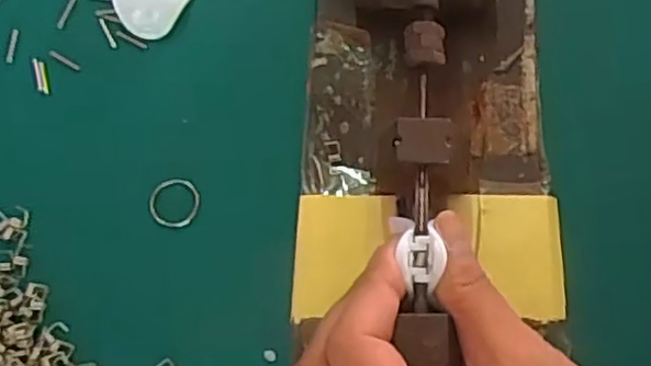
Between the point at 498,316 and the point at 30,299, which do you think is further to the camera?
the point at 30,299

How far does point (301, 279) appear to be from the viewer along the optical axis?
29.9 cm

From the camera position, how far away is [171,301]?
0.313 meters

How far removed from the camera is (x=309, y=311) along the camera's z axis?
294 millimetres

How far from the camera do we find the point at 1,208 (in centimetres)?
33.0

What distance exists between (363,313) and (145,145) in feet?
0.476

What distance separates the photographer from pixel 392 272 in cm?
24.3

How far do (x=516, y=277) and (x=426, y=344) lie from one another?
2.65 inches

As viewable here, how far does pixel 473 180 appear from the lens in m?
0.297

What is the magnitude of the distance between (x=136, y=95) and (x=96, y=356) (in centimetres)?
11.2

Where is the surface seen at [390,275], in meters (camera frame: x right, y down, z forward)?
(0.022, 0.031, 0.242)

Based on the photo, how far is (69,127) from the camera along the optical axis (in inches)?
13.27

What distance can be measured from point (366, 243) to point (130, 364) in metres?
0.106

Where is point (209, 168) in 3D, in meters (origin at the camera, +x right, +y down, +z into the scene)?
(-0.049, -0.006, 0.326)

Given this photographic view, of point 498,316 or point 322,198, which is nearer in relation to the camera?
point 498,316

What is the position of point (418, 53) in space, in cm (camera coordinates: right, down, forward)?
(3.5, -4.8, 26.4)

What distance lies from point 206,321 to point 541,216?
0.144m

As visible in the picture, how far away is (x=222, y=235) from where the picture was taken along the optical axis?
1.048 ft

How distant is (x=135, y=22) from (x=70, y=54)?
1.33 inches

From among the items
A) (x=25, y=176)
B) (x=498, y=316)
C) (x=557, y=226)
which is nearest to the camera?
(x=498, y=316)

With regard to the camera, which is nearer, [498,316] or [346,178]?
[498,316]

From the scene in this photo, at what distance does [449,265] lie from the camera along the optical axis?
0.803 ft

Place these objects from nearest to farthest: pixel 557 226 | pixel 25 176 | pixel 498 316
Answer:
pixel 498 316, pixel 557 226, pixel 25 176
